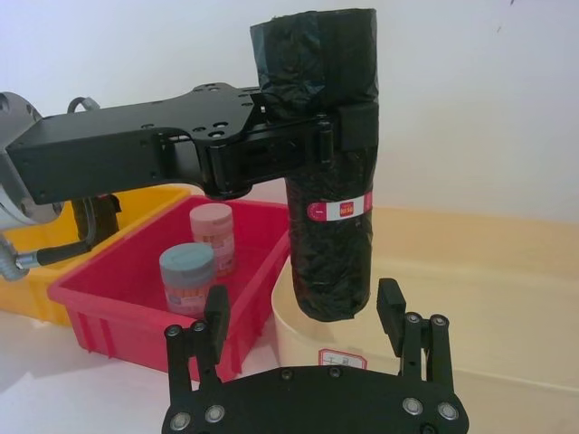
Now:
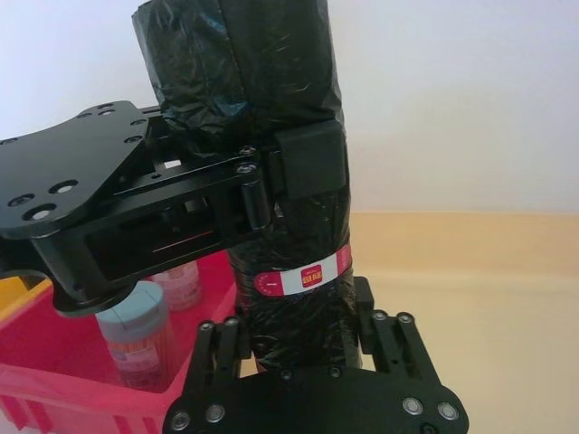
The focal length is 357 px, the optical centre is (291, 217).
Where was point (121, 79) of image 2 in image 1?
[180, 72]
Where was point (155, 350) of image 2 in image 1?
[204, 299]
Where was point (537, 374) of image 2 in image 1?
[524, 353]
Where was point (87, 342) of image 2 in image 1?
[137, 294]
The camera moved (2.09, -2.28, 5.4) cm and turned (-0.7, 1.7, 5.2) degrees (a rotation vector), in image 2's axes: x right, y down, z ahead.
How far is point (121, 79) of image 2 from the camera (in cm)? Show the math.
Same point in image 1: (180, 72)
Lens distortion: small
Without the rotation = (180, 72) rotated by (0.7, -1.7, -5.2) degrees = (155, 77)
Shift in x = 155 - 121 = 34 px
Pixels from centre = 155 - 291 = -136 px
Depth = (focal length * move right - pixels from centre * move ahead) / shift = (357 * 2.09 - (-136) * 5.4) / 34 = (746.13 - (-734.4)) / 34 = 1480.53 / 34 = 43.5 cm
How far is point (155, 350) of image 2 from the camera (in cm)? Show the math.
Same point in image 1: (204, 299)
Lens distortion: small
Without the rotation = (204, 299) rotated by (0.7, -1.7, -5.2) degrees = (201, 303)
Shift in y = 303 - 350 = -47 px
Pixels from centre = 303 - 217 = 86 px
Depth = (focal length * move down - pixels from centre * move ahead) / shift = (357 * (-2.28) - 86 * 5.4) / (-47) = (-813.96 - 464.4) / (-47) = -1278.36 / (-47) = 27.2 cm
